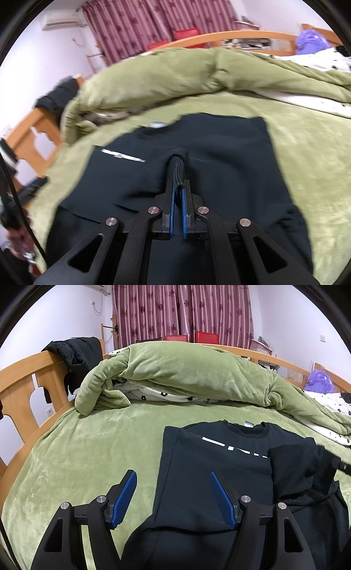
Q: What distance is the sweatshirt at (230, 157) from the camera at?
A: It's about 8 inches away.
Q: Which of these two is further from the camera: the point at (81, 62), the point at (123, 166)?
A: The point at (81, 62), I'd say.
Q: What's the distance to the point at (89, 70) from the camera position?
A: The depth is 59 inches.
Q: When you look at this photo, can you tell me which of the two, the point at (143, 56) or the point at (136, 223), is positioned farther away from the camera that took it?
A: It's the point at (143, 56).
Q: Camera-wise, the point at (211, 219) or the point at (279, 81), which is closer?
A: The closer one is the point at (211, 219).
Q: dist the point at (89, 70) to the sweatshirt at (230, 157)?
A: 92 inches or so.
